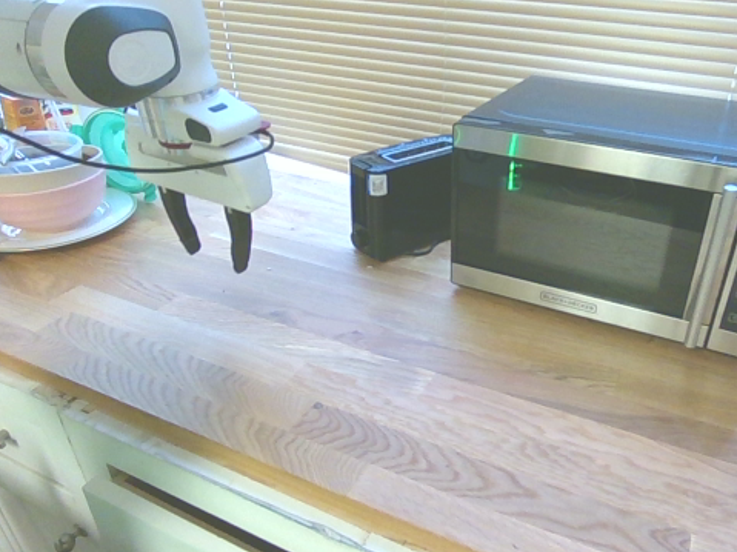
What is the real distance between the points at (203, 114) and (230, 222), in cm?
13.0
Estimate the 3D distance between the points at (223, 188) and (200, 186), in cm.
3.7
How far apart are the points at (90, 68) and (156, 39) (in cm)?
6.6
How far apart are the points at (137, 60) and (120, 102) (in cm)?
4.0
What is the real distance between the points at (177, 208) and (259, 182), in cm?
15.2
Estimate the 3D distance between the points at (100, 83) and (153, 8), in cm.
9.2
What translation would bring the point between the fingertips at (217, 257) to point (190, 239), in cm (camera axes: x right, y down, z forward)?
-3.7, -2.4, 0.5
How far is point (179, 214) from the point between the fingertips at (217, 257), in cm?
6.9
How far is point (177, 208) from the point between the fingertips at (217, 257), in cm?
7.6
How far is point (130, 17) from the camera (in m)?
0.526
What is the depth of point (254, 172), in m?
0.648
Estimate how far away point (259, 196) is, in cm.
66.0
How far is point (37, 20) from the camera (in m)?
0.512
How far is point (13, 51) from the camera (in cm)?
52.5
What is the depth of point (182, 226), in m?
0.753
